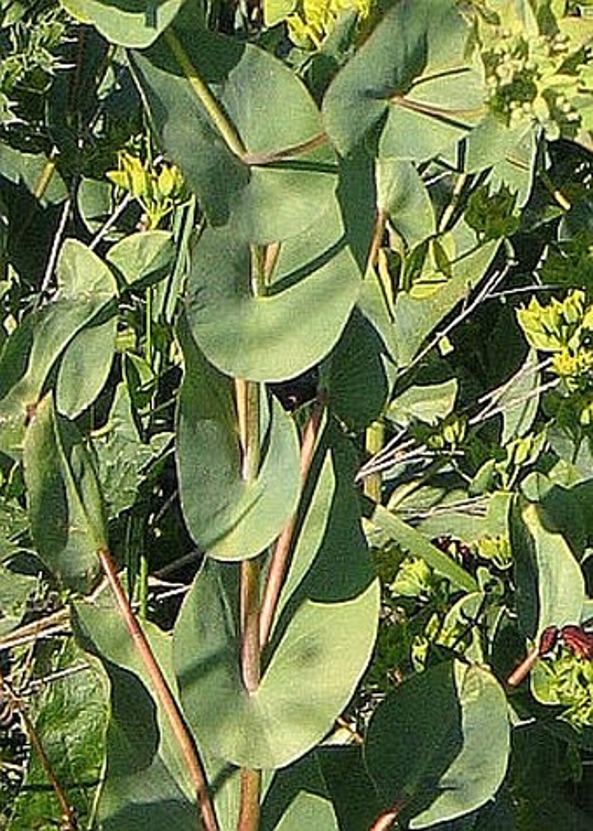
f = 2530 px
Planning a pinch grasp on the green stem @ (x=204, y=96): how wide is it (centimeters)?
Around 0.3 cm

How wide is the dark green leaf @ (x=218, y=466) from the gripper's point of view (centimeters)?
Around 2.9 cm

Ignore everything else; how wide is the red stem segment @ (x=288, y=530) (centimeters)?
Around 0.3 cm

